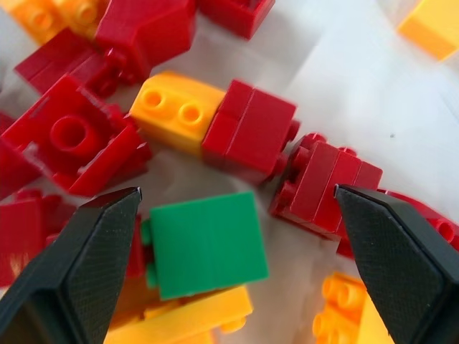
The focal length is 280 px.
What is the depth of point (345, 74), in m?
0.14
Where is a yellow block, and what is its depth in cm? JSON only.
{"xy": [174, 107], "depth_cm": 10.3}
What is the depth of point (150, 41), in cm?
11.2
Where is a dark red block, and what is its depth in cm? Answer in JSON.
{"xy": [140, 34], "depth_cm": 10.4}
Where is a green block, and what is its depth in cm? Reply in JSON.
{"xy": [208, 240], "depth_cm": 9.6}
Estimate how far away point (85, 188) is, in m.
0.10
